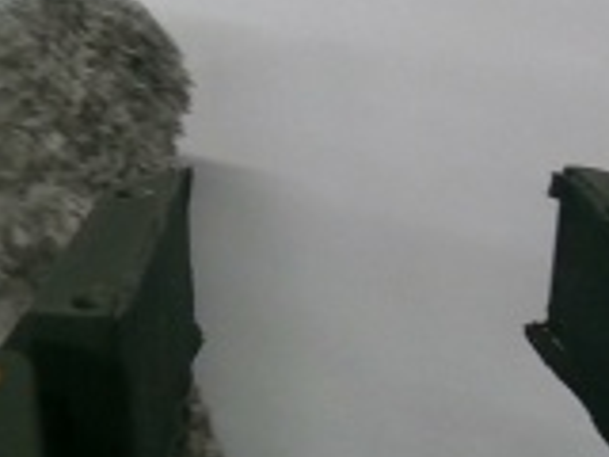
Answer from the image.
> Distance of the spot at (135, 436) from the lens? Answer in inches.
That's 3.0 in.
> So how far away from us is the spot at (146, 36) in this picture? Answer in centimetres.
The camera is 14.9 cm from the spot at (146, 36).
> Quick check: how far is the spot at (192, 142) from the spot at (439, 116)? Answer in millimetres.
Around 58 mm, point to point.
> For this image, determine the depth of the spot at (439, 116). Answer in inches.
I'd say 7.3 in.
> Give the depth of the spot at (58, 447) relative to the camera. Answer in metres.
0.075 m from the camera.
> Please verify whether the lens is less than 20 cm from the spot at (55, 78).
Yes.
